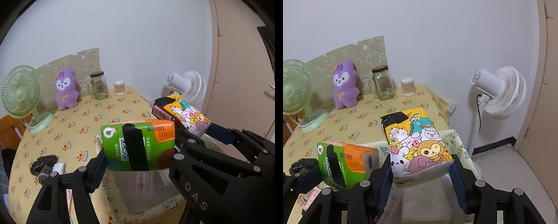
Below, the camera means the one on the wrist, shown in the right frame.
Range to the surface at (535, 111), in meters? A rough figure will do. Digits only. 0.79
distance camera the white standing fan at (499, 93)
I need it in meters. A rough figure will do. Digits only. 0.56
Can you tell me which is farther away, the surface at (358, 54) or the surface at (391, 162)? surface at (358, 54)
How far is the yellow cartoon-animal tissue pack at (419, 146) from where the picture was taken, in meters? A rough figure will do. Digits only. 0.11
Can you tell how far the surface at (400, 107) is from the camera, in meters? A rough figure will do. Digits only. 0.50
